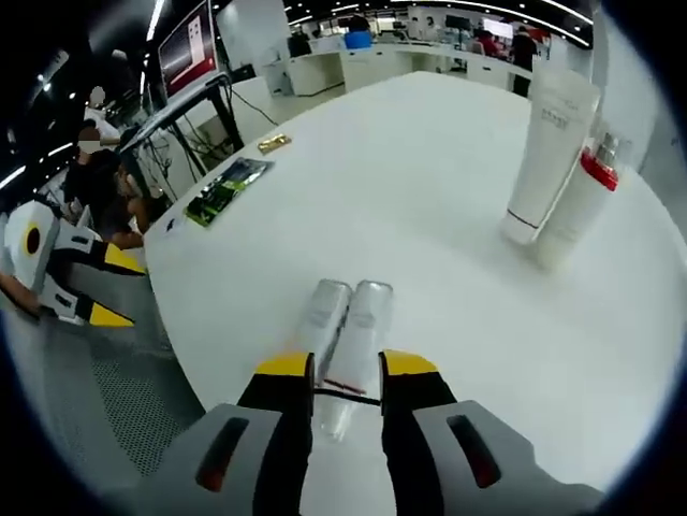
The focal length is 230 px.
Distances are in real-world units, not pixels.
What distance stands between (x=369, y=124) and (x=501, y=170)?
0.882ft

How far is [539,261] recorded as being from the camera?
7.24 inches

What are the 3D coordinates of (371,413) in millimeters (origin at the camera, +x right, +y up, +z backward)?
(20, -122, -141)

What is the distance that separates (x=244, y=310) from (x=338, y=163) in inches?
9.68

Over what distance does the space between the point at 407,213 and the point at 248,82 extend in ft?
6.523

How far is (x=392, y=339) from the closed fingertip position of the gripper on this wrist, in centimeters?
5.6

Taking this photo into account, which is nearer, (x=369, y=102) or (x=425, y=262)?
(x=425, y=262)

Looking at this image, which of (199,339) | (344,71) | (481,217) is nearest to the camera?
(199,339)

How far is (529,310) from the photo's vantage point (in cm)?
16.0

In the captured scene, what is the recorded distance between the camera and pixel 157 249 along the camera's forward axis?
29.1 centimetres

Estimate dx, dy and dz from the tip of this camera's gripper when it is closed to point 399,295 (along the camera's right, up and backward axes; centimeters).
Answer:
(3.7, 1.8, -6.9)

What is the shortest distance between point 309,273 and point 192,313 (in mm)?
151

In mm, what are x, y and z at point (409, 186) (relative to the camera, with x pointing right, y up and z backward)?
(83, 87, -278)

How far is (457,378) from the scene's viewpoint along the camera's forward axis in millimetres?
144

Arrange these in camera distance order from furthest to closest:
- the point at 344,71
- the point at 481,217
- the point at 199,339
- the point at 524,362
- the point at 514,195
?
1. the point at 344,71
2. the point at 481,217
3. the point at 199,339
4. the point at 514,195
5. the point at 524,362

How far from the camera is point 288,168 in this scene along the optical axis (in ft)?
1.132

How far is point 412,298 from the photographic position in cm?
19.2

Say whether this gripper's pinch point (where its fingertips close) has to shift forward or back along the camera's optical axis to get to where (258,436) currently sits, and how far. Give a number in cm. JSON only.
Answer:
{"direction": "back", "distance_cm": 8.5}

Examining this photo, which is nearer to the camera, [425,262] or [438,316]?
[438,316]

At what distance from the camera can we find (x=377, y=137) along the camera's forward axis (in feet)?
1.208

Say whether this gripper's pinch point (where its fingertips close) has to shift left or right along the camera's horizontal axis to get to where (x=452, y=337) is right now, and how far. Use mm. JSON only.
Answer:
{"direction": "right", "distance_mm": 78}

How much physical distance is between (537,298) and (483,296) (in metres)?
0.066

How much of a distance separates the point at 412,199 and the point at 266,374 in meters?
0.245

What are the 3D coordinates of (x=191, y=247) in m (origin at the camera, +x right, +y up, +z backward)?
(-0.223, 0.008, -0.276)

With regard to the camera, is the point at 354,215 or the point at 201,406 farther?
the point at 354,215

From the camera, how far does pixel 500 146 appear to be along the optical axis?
319 mm

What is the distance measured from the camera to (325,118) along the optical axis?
17.91 inches
